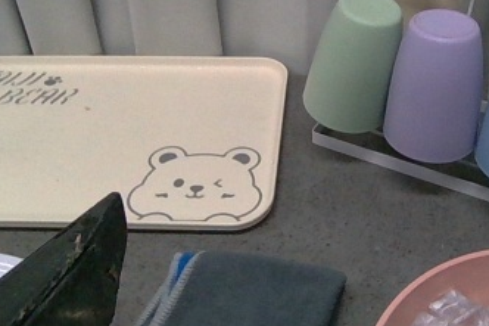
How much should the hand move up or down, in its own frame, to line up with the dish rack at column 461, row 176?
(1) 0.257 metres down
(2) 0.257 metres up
(1) 0.257 metres down
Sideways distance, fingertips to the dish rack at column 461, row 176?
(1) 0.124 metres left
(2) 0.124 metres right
(2) 0.124 metres right
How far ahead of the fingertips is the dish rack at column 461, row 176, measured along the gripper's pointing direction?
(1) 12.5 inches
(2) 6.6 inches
(1) 12.5 inches
